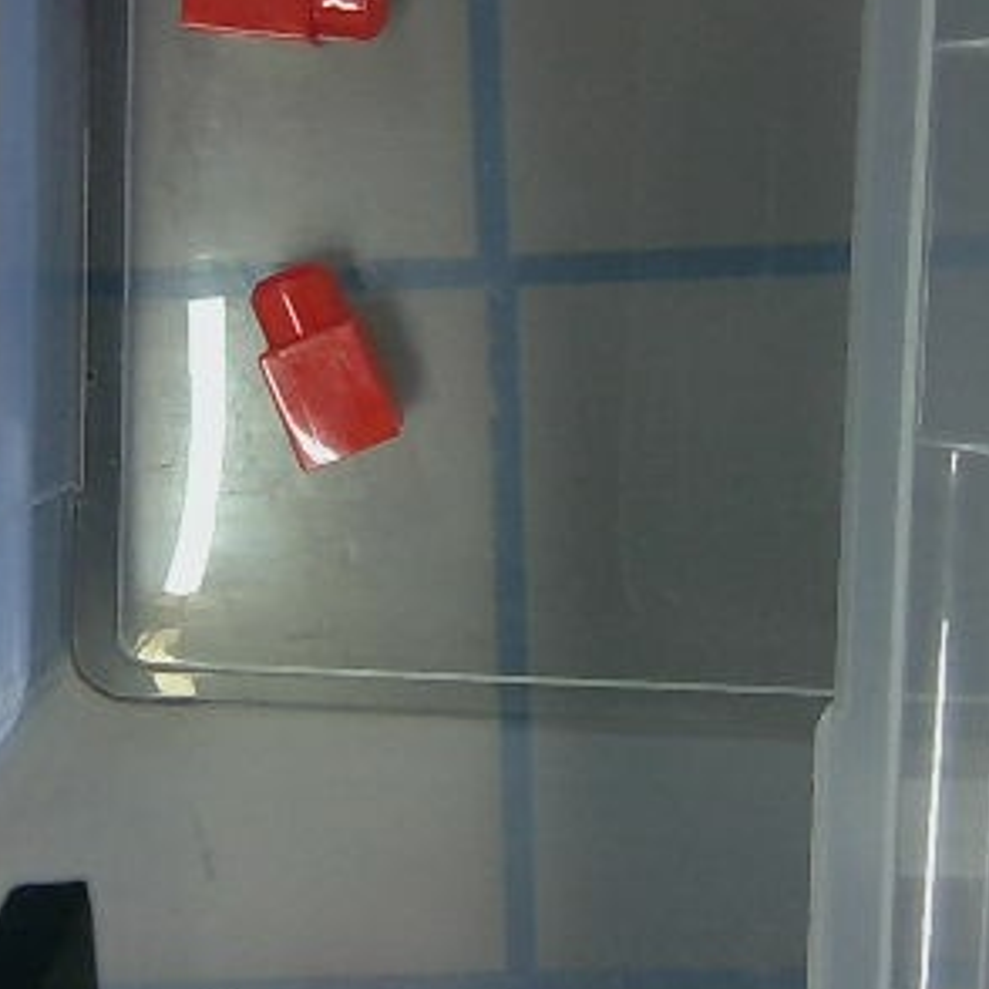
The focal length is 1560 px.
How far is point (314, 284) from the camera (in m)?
0.459
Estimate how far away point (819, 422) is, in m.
0.486
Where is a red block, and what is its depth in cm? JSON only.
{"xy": [331, 391], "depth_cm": 45.3}
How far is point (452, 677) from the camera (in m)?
0.496
